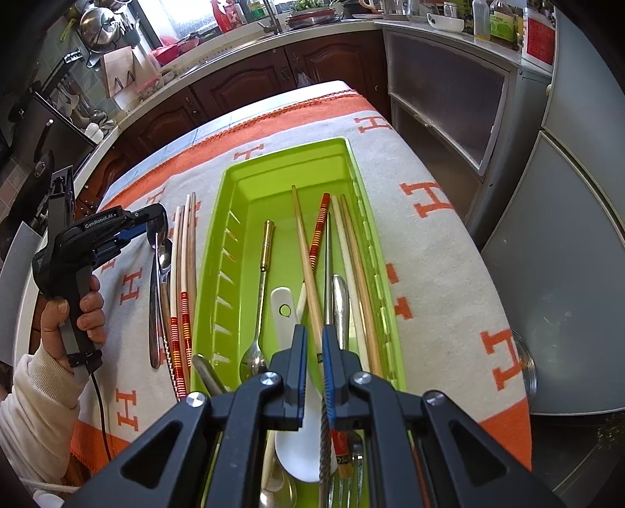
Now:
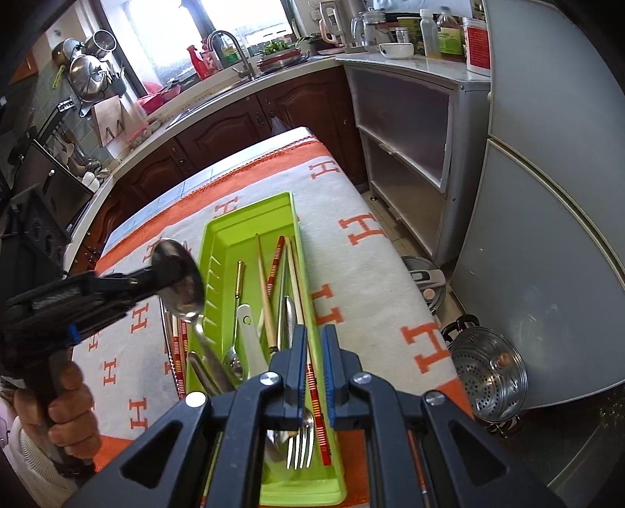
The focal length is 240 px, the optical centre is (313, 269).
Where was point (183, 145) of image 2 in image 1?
[198, 95]
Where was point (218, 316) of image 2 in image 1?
[234, 294]
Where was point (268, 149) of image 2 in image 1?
[301, 98]
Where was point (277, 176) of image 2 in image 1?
[314, 125]
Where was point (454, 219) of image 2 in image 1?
[487, 205]
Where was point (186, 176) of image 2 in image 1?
[199, 125]
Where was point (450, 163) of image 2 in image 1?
[494, 146]
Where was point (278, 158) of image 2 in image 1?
[314, 107]
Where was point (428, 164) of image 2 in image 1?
[468, 144]
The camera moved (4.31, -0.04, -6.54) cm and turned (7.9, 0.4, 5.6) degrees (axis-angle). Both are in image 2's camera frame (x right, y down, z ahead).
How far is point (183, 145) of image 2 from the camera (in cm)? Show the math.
Same point in image 1: (198, 95)
Lens distortion: too large to triangulate
Depth by eye ≈ 77.2 cm
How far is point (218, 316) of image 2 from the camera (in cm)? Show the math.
Same point in image 1: (234, 294)
Lens distortion: too large to triangulate
Depth by eye ≈ 23.8 cm
